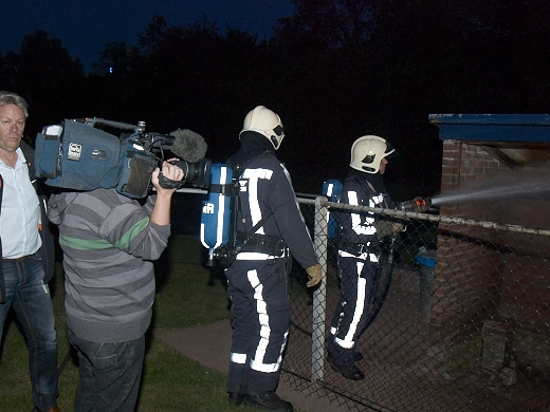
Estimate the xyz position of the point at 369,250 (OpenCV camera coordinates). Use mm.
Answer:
(848, 403, 5026)

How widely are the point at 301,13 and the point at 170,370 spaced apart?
104ft

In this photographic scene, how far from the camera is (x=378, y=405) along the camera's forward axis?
448 centimetres

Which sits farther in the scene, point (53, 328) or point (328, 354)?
point (328, 354)

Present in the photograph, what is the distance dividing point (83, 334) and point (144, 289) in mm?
390

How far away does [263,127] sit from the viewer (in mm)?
4428

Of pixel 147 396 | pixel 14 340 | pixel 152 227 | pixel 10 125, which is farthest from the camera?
pixel 14 340

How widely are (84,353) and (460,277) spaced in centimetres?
412

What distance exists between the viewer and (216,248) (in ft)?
13.6

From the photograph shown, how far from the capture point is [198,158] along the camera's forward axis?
117 inches

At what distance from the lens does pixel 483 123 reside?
195 inches

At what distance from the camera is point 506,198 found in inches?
245

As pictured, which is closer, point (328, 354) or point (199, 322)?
point (328, 354)

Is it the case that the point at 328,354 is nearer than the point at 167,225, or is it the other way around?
the point at 167,225

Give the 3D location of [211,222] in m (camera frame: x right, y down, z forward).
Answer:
(-0.46, 0.12, 4.08)

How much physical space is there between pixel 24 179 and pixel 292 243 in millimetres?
1901

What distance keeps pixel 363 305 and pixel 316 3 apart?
31.1 m

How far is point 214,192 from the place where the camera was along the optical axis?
406 centimetres

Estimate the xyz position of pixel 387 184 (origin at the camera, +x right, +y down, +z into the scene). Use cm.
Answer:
(470, -90, 2345)

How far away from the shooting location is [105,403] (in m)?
3.00

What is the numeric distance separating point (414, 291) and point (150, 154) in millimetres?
5850

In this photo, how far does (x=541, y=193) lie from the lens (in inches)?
240

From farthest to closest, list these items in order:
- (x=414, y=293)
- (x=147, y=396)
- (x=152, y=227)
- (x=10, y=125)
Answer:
(x=414, y=293), (x=147, y=396), (x=10, y=125), (x=152, y=227)
